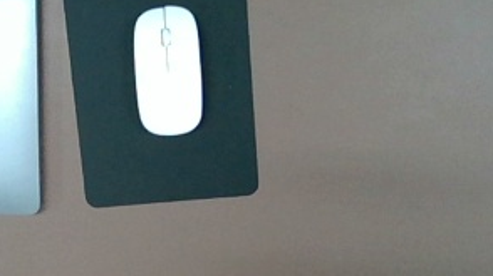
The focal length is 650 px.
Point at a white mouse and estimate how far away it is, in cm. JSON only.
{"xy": [168, 32], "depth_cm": 57.9}
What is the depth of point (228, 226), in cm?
62.3
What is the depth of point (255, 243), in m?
0.625
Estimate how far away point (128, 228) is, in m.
0.627
